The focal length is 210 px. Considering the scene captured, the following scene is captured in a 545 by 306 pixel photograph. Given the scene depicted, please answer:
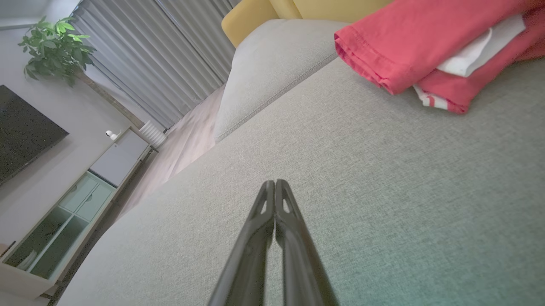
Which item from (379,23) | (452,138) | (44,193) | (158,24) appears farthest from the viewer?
(158,24)

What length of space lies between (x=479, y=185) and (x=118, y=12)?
4.284m

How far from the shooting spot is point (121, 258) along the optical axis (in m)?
0.352

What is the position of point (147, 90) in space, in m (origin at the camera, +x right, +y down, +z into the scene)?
(-2.173, -1.378, 3.597)

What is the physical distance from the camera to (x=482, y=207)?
11.9cm

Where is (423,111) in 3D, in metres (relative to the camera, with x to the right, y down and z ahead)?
(0.131, -0.051, 0.180)

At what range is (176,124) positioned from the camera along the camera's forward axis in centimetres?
381.4

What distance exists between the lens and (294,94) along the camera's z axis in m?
0.376

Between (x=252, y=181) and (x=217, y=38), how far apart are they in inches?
146.15

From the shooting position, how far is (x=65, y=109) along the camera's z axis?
7.854 feet

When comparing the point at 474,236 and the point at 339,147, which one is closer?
the point at 474,236

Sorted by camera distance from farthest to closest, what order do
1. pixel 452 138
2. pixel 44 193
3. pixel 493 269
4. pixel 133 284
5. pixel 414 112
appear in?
pixel 44 193 → pixel 133 284 → pixel 414 112 → pixel 452 138 → pixel 493 269

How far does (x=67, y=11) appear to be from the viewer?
8.862 feet

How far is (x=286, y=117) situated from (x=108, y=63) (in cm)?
427.6

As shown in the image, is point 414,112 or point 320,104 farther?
point 320,104

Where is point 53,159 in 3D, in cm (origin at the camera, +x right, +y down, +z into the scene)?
(-220.7, -10.2, 201.4)

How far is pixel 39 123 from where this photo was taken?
203.1 centimetres

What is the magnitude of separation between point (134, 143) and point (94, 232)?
47.48 inches

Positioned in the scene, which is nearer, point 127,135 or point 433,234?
point 433,234

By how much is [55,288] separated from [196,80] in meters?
3.228

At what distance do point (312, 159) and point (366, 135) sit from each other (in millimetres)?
56

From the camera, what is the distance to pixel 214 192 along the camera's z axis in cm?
29.3

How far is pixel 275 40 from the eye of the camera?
3.096ft
